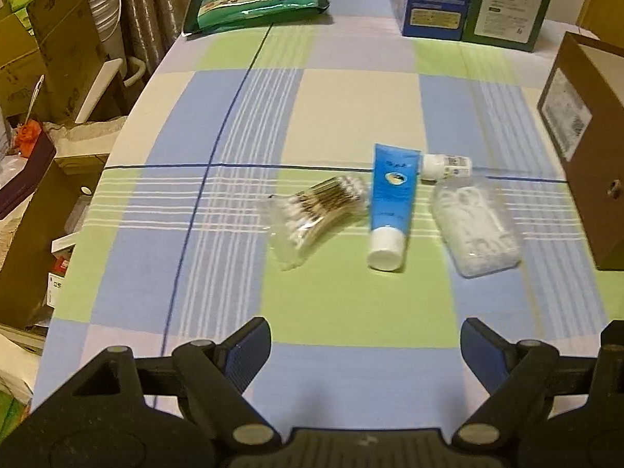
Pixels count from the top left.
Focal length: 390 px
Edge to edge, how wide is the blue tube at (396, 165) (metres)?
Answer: Best guess: 0.034 m.
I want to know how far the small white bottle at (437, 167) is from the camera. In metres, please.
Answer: The depth is 0.345 m.
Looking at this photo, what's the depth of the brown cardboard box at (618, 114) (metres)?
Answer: The camera is 0.277 m from the brown cardboard box at (618, 114).
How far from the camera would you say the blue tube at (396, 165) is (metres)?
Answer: Approximately 0.356 m.
